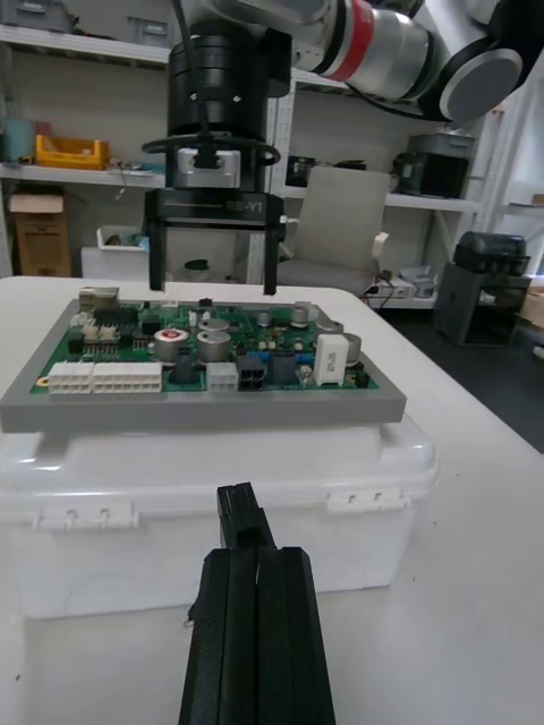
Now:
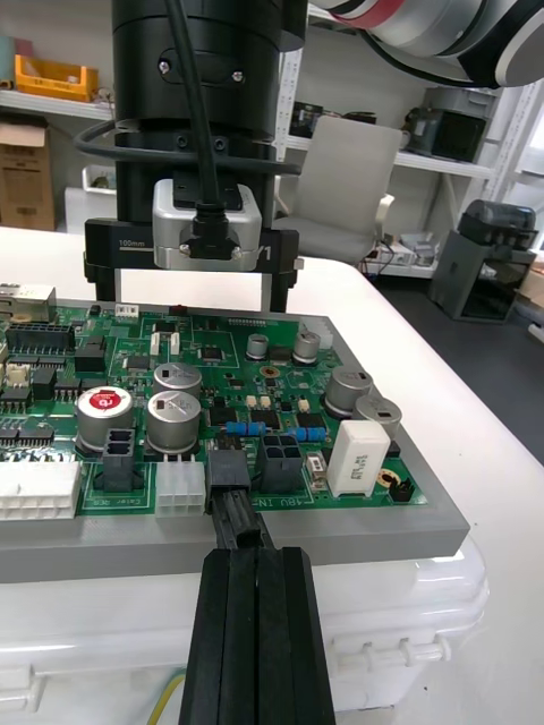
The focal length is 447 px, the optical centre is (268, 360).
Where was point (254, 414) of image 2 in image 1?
[264, 350]
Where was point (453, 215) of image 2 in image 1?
[448, 248]
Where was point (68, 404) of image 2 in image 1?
[142, 350]
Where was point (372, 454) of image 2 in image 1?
[338, 352]
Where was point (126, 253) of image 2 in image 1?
moved
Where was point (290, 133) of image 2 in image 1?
[287, 183]
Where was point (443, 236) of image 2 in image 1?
[440, 268]
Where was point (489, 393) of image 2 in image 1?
[498, 413]
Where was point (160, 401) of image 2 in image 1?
[205, 334]
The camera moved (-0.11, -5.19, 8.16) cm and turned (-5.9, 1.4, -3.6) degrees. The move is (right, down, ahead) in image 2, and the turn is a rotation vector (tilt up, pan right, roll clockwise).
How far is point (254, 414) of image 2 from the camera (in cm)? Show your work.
Match in image 1: (264, 350)
Lens distortion: small
With the camera's turn undone = (264, 350) rotated by (5.9, -1.4, 3.6) degrees = (255, 303)
Disparity in y = 303 - 414 = -111 px
Pixels from centre = 303 - 360 = -57 px
Depth = (focal length · move down - pixels from centre · move ahead) / disparity = (447 · (-5.19) - (-57) · 8.16) / (-111) = (-2319.93 - (-465.12)) / (-111) = -1854.81 / (-111) = 16.7 cm
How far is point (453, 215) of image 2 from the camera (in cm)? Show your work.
Match in image 1: (448, 248)
Lens distortion: small
With the camera's turn undone = (448, 248) rotated by (5.9, -1.4, 3.6) degrees = (449, 211)
Disparity in x = 449 - 453 = -4 px, too small to triangulate
Estimated depth ≈ 315.4 cm
